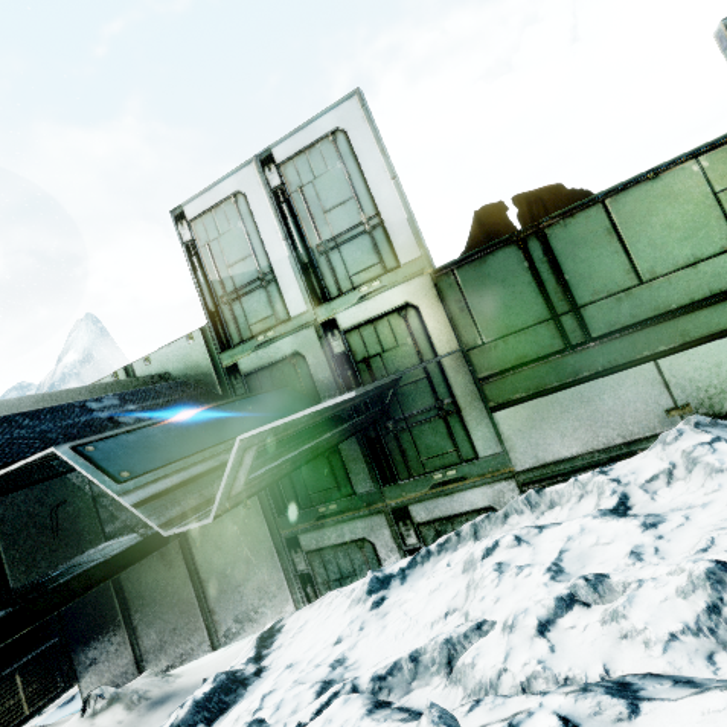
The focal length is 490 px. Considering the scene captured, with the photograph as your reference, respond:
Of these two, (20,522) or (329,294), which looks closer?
(329,294)

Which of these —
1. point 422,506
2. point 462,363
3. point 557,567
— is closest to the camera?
point 557,567

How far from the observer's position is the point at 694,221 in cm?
487

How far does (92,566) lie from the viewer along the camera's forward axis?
22.4ft

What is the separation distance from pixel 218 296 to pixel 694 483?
20.6ft

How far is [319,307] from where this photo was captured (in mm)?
6772

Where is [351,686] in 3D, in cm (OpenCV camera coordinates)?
(-10, 247, 403)

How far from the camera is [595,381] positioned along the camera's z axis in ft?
17.8

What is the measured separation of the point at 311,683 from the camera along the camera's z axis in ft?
14.6

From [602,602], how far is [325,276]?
485cm

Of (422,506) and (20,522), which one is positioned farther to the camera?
(20,522)

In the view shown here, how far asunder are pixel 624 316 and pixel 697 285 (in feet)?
2.37

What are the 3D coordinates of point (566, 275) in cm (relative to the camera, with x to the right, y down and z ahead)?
(225, -100, 539)

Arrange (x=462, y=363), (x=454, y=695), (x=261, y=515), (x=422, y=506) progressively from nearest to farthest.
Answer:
1. (x=454, y=695)
2. (x=462, y=363)
3. (x=422, y=506)
4. (x=261, y=515)

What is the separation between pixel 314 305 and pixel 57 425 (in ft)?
11.1

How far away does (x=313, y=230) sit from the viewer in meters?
6.71

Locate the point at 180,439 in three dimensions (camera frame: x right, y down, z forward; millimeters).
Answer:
(-1769, 713, 4771)

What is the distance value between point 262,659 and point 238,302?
183 inches

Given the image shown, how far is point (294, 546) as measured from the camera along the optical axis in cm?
740

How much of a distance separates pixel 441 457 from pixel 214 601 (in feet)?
14.8

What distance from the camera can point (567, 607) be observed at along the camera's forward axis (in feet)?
10.9

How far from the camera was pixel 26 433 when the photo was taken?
5.09 meters
